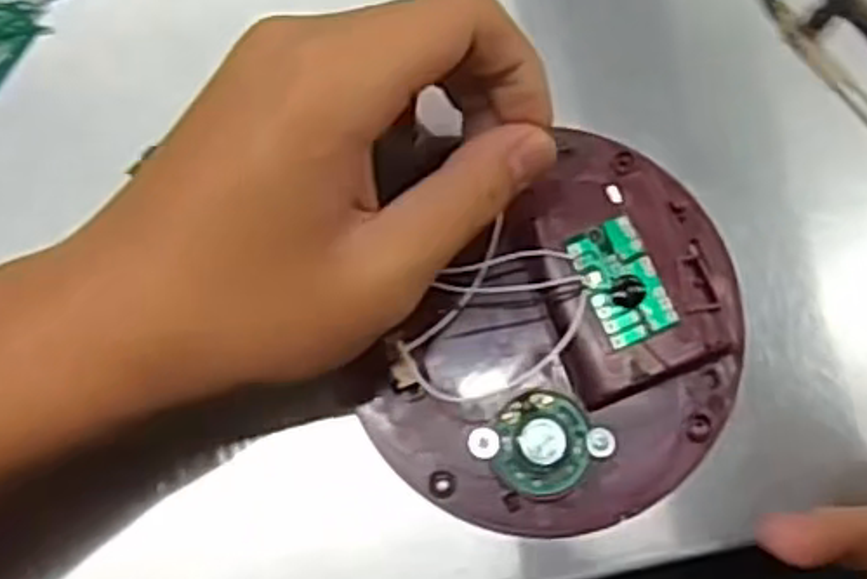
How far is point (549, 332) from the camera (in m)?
0.29
